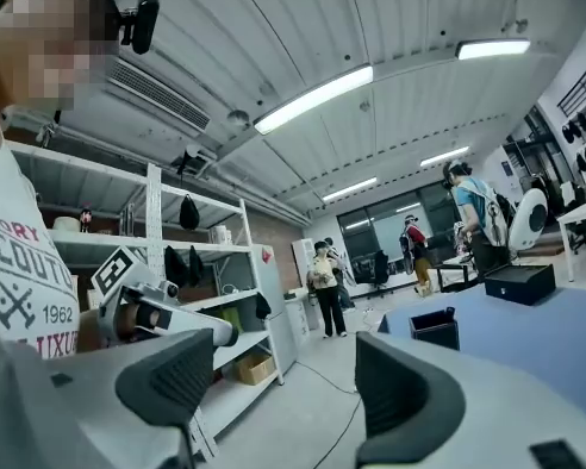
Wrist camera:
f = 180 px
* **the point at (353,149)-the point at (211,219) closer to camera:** the point at (211,219)
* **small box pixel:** (437,327)
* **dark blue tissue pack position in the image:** no dark blue tissue pack in view
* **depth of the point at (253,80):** 1.39 metres
